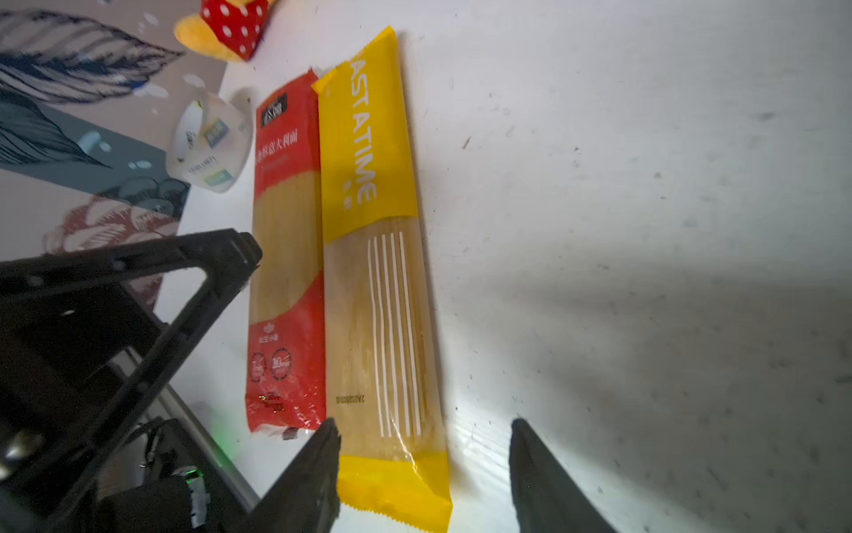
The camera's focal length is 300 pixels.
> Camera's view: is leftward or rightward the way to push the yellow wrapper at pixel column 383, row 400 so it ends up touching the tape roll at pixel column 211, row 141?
Leftward.
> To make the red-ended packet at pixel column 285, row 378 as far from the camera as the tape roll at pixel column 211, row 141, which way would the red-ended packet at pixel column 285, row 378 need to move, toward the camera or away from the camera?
Away from the camera.
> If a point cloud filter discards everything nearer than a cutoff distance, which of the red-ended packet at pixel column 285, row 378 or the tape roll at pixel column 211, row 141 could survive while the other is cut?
The tape roll.
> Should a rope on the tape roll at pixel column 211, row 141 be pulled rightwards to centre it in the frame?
Yes.
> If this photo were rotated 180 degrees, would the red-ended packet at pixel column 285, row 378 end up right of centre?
Yes.
